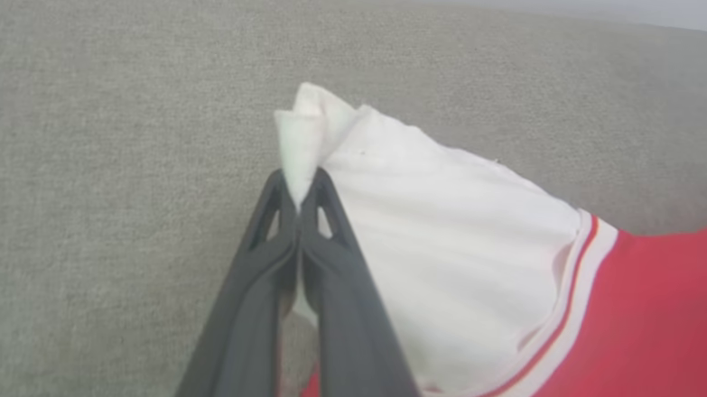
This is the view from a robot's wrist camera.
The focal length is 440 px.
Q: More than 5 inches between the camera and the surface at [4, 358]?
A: yes
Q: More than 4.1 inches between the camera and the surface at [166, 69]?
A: yes
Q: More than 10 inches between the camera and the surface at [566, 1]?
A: yes
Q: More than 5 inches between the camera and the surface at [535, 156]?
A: yes
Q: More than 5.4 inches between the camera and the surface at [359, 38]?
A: yes
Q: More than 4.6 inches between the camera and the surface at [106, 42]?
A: yes
